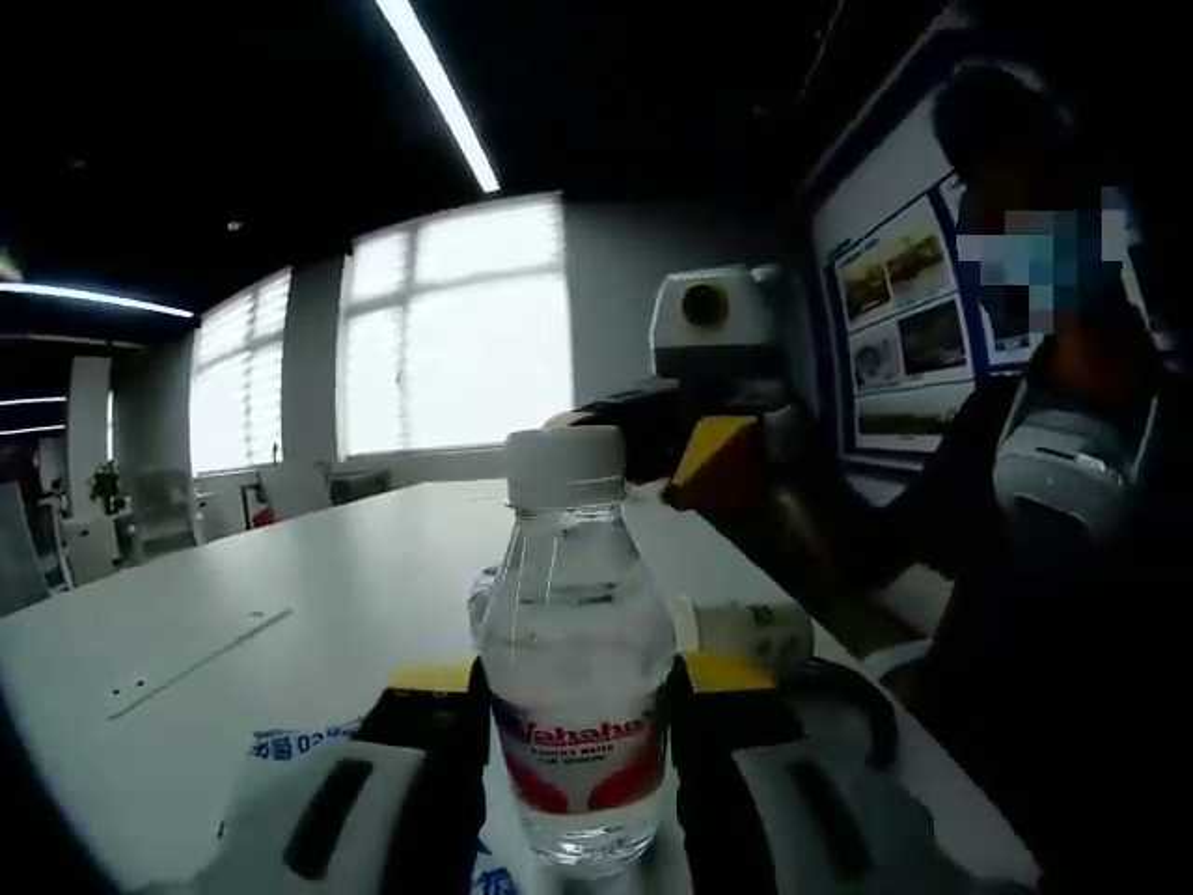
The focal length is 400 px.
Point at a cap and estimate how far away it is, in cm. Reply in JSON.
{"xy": [565, 467], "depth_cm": 8.4}
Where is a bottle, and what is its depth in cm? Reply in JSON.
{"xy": [576, 700], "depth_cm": 7.9}
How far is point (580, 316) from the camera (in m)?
2.317
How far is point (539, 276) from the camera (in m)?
2.333
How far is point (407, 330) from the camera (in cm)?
241.7
